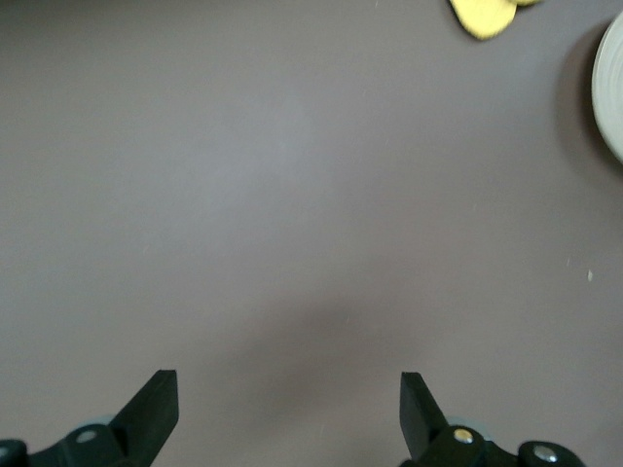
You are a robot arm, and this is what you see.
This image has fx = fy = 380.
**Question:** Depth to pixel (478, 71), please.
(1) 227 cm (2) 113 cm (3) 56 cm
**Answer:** 3

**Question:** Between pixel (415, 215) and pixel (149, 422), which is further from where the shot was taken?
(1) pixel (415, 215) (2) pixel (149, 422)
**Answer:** 1

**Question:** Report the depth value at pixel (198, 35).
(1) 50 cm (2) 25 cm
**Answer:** 1

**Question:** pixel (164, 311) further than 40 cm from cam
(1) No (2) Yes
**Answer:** 2

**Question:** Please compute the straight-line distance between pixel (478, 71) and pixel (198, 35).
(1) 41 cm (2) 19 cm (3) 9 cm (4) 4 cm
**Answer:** 1

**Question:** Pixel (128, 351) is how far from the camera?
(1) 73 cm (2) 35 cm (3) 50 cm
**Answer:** 3

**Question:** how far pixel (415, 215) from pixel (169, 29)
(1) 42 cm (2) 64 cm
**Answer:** 1

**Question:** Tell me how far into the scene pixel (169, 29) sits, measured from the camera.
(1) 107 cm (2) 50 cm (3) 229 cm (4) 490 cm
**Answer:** 2

